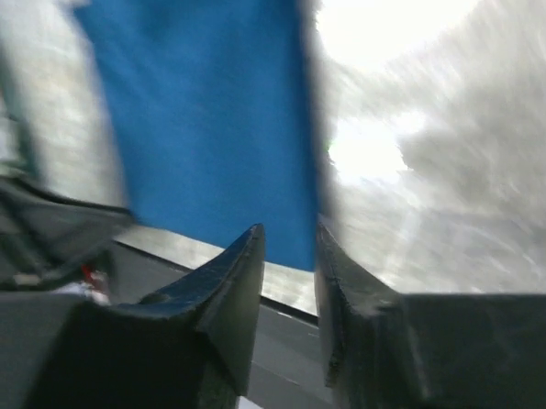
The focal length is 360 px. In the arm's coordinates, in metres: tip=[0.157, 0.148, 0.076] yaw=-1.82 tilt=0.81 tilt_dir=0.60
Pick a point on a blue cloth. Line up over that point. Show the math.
Blue cloth: at (198, 52)
Spot straight below the gripper: (365, 189)
Gap right in the picture ≈ -0.119 m
Gap up in the picture ≈ 0.069 m
Picture right, in the arm's axes = (cos(yaw), sin(yaw)) = (cos(-1.82), sin(-1.82)) = (-0.247, -0.969)
Picture up, in the arm's axes = (-sin(yaw), cos(yaw)) = (0.969, -0.247)
Move = gap right × picture right + gap up × picture up = -0.119 × (-0.247, -0.969) + 0.069 × (0.969, -0.247) = (0.096, 0.098) m
Target = tip + move = (0.157, 0.148) + (0.096, 0.098) = (0.253, 0.246) m
Distance to move = √(0.096² + 0.098²) = 0.137 m
Lined up before moving (within 0.02 m)? 0.137 ≥ 0.02, so no
